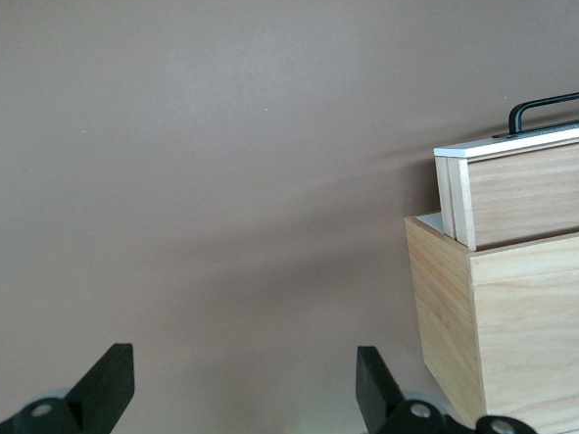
What two moves in the plane at right angles to the fingers would put the TCP in line with the handle? Reply in plain English. Answer: For a straight-on approach to the handle, shift the end effector 277 millimetres right and 145 millimetres up.
At what distance from the camera does the handle appear? Reply in plain English. Answer: The distance from the camera to the handle comes out to 408 millimetres.
